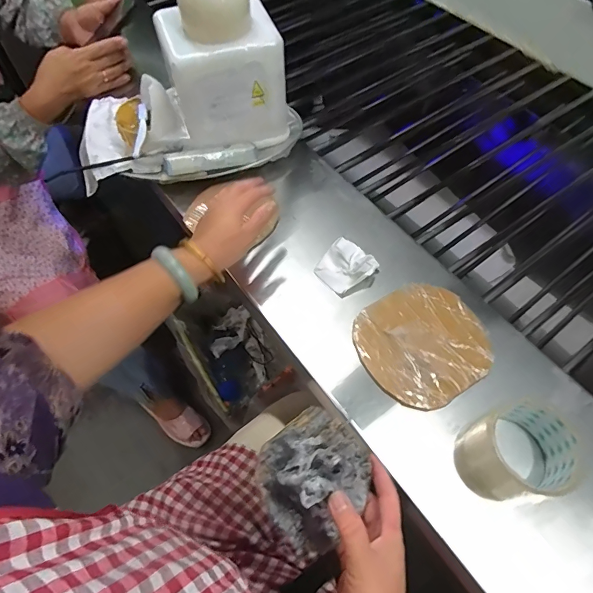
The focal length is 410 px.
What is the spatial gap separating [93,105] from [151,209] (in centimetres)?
64.4

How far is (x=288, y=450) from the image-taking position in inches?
15.21

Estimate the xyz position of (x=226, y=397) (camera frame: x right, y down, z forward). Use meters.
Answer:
(-0.141, 0.205, 0.835)

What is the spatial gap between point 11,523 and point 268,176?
580mm

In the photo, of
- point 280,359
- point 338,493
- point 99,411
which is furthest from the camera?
point 99,411

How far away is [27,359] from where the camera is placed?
1.122 ft

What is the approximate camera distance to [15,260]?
2.675 ft

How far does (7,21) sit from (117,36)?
1.009 ft

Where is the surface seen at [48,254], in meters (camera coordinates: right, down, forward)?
(-0.518, -0.088, 0.862)

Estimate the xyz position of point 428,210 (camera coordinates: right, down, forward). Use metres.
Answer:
(0.314, -0.204, 0.984)

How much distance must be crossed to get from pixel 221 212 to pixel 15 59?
729 millimetres

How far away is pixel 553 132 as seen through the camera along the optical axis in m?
0.887

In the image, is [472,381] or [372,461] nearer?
[372,461]

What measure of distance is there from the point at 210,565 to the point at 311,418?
154mm

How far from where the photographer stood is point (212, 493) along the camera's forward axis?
49.9 cm

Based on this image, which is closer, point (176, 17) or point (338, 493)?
point (338, 493)

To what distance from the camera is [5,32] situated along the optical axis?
2.696 ft

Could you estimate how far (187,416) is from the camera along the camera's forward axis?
3.843ft

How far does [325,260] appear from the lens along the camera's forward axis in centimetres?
55.8

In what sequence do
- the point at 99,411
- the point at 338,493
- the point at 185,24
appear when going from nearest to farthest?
the point at 338,493 → the point at 185,24 → the point at 99,411

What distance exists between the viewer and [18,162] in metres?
0.705

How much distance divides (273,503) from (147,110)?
1.881 ft

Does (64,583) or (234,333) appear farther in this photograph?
(234,333)
